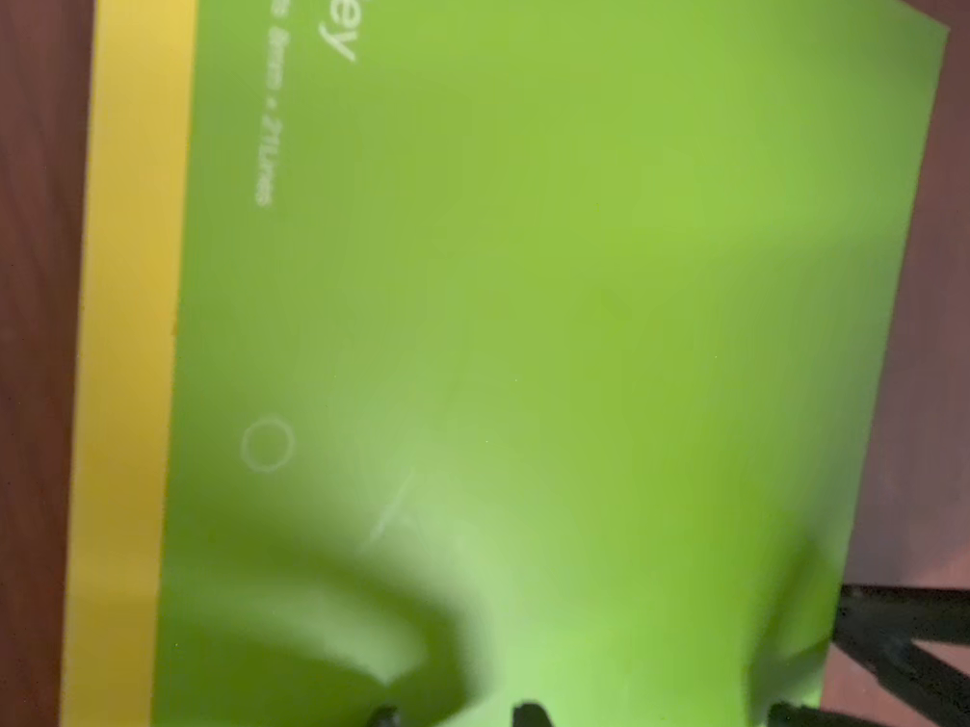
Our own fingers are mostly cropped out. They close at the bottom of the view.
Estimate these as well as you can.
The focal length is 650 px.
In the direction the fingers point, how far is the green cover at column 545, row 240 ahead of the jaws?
~3.4 centimetres
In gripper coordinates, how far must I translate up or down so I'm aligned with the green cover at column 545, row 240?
5.8 centimetres up
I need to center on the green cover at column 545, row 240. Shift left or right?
Right
